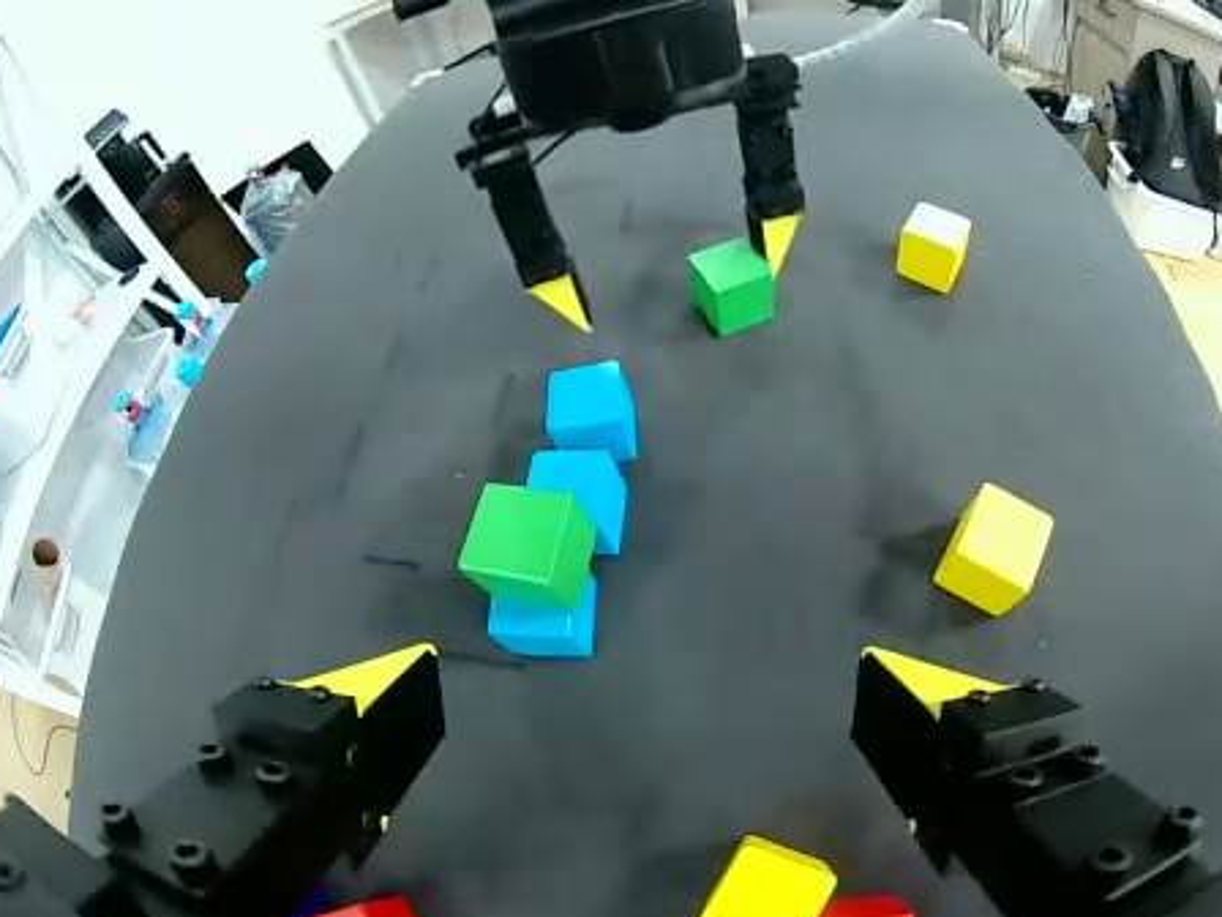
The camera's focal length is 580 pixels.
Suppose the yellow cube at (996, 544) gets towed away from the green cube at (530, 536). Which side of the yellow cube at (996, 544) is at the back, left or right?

Left.

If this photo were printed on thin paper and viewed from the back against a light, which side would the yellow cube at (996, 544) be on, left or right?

Left.

